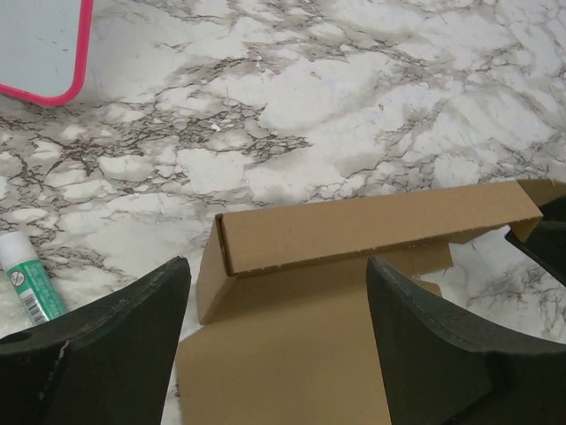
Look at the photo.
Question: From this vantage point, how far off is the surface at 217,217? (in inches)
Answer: About 7in

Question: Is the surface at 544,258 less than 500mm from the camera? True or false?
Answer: True

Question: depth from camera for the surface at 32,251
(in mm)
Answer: About 254mm

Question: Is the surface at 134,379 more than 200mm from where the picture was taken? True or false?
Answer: False

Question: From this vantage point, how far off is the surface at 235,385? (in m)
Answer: About 0.28m

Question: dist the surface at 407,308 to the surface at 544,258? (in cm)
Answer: About 22cm

